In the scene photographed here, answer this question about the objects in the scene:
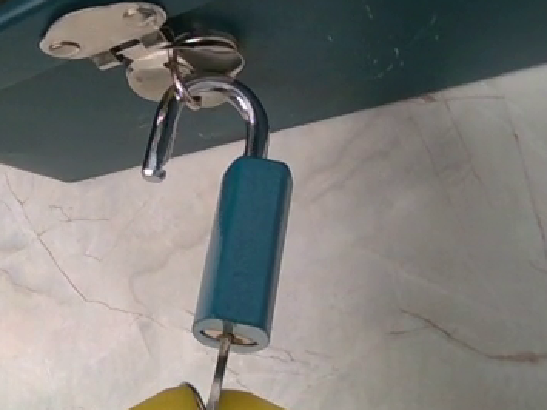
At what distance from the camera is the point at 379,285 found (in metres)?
0.129

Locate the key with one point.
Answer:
(218, 370)

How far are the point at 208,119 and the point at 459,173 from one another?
0.055 m

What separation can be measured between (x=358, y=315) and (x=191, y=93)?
58 mm

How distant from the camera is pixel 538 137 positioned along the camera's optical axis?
120 millimetres

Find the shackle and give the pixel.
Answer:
(245, 117)

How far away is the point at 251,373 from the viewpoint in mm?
139

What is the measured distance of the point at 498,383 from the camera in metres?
0.115

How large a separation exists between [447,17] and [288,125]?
49 millimetres

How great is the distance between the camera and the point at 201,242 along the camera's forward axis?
6.01 inches

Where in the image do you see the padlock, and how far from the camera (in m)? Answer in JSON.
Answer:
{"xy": [244, 250], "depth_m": 0.087}

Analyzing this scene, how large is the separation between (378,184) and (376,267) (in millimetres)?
18

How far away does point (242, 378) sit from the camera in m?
0.139

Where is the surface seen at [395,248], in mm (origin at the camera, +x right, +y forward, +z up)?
(25, 129, -9)

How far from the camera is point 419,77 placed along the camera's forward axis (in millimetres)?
124

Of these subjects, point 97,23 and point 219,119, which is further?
point 219,119

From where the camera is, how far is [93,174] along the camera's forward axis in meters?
0.172

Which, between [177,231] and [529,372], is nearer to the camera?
[529,372]

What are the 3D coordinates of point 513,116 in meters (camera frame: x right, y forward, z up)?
(0.046, 0.123, 0.017)
